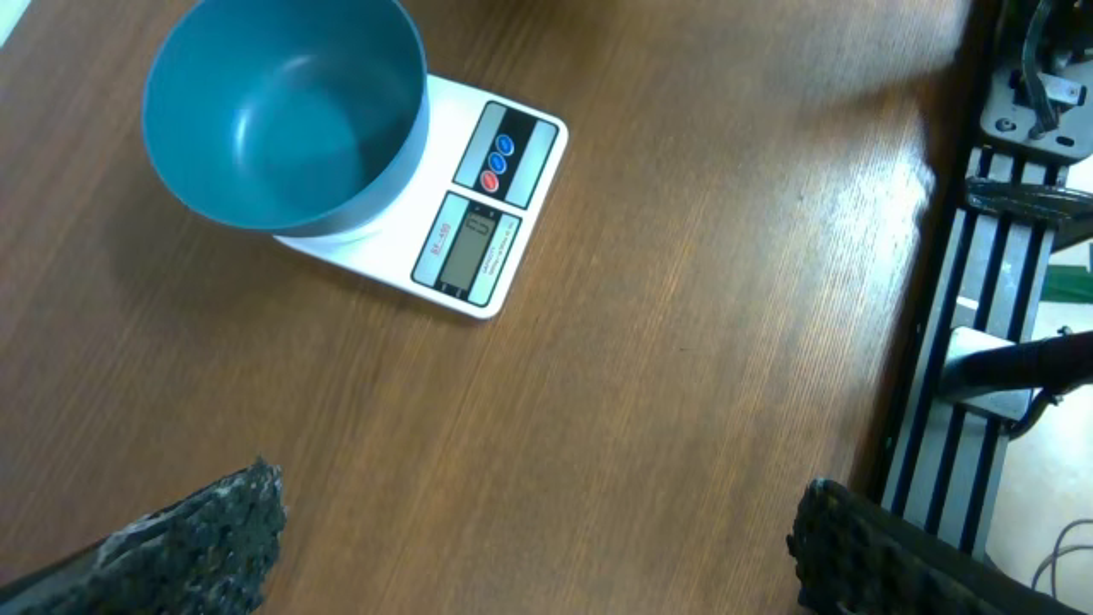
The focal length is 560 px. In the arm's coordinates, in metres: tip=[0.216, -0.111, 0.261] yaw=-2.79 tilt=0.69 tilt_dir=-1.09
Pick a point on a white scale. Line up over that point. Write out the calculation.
White scale: at (441, 246)
Spot straight below the gripper: (588, 455)
Offset right in the image ~ -0.098 m
Offset up in the image ~ 0.135 m
Image right, in the arm's axes = (cos(yaw), sin(yaw)) = (cos(-2.79), sin(-2.79)) = (-0.939, -0.344)
Image up, in the arm's axes = (-sin(yaw), cos(yaw)) = (0.344, -0.939)
Move = offset right * image right + offset up * image up = -0.098 * (-0.939, -0.344) + 0.135 * (0.344, -0.939) = (0.138, -0.093) m
Target = tip + move = (0.216, -0.111) + (0.138, -0.093) = (0.354, -0.204) m
Length of the move = sqrt(0.138**2 + (-0.093)**2) = 0.166 m
Lined up to begin with (within 0.02 m)? 0.166 >= 0.02, so no
